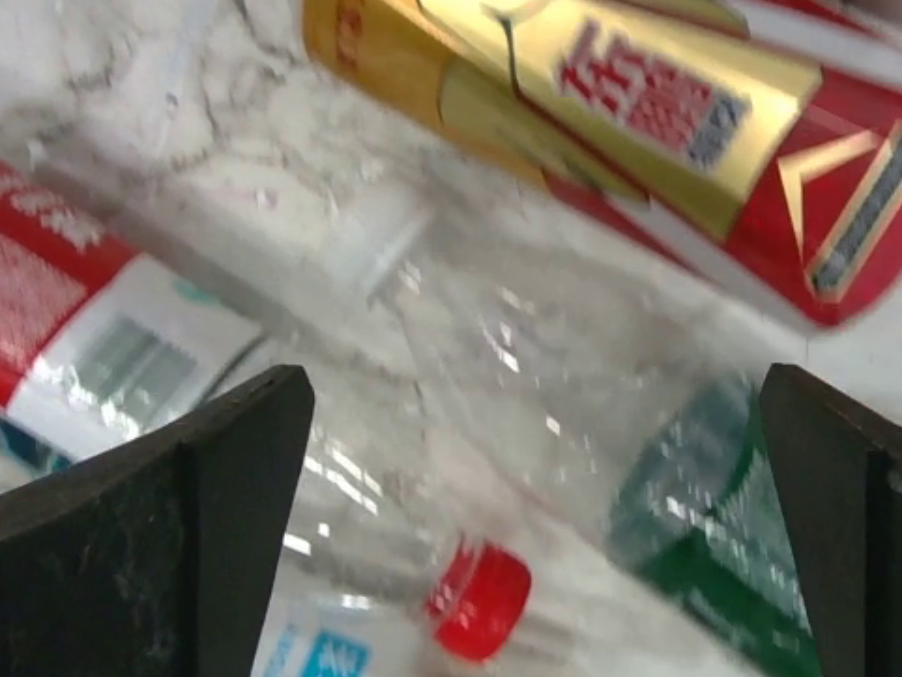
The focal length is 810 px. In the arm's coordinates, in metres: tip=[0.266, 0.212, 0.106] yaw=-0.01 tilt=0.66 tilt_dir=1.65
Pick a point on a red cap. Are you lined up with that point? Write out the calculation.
Red cap: pixel (476, 603)
Where the gripper would land if lowered vertically: (562, 275)
Offset right in the picture ≈ -0.021 m
Offset up in the picture ≈ -0.083 m
Picture right, in the arm's axes = (cos(yaw), sin(yaw)) = (cos(-0.01), sin(-0.01)) = (1.000, -0.010)
Picture up, in the arm's axes = (-sin(yaw), cos(yaw)) = (0.010, 1.000)
Move = offset right · picture right + offset up · picture up = -0.021 · (1.000, -0.010) + (-0.083) · (0.010, 1.000) = (-0.022, -0.083) m
Target = tip + move = (0.266, 0.212) + (-0.022, -0.083) = (0.244, 0.129) m
Distance to move = √((-0.022)² + (-0.083)²) = 0.086 m
Lined up (within 0.02 m)? 0.086 ≥ 0.02, so no
